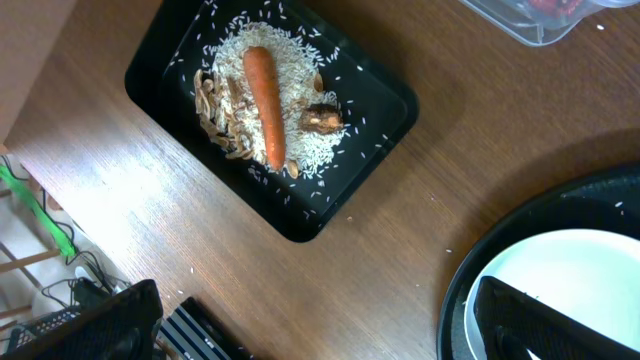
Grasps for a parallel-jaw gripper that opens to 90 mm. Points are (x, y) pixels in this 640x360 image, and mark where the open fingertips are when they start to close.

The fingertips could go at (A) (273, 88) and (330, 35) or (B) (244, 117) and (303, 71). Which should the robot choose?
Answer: B

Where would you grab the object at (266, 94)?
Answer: [[246, 123], [308, 85]]

